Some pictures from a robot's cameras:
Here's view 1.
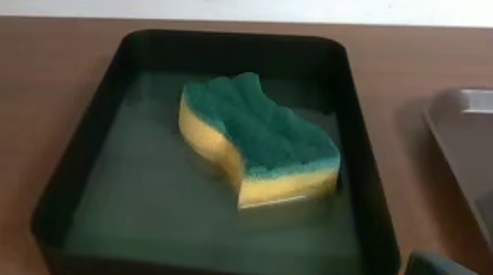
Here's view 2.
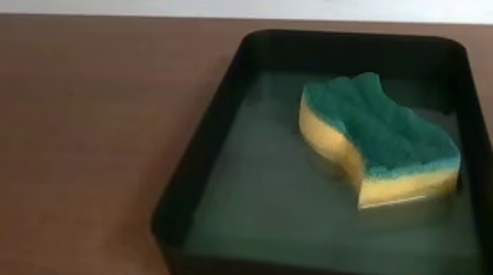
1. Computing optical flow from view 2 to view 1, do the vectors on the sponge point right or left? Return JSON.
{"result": "left"}
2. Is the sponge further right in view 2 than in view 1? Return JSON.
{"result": "yes"}
